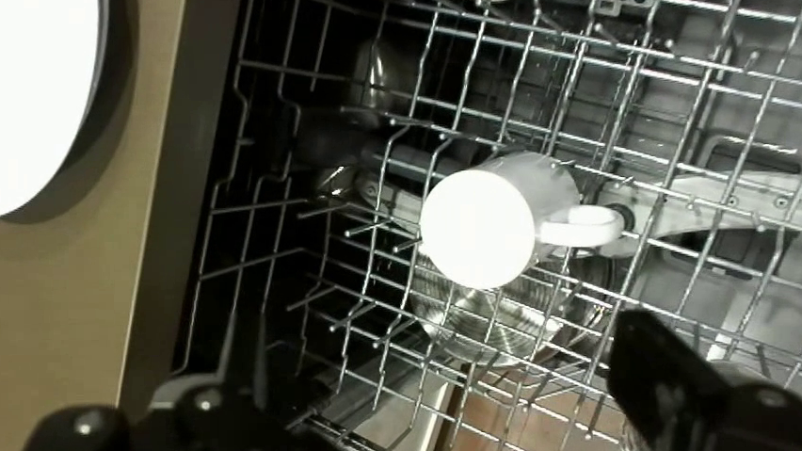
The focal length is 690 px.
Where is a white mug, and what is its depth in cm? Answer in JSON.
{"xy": [504, 212], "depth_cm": 44.4}
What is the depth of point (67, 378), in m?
0.394
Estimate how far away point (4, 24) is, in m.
0.350
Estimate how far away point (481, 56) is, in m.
0.590
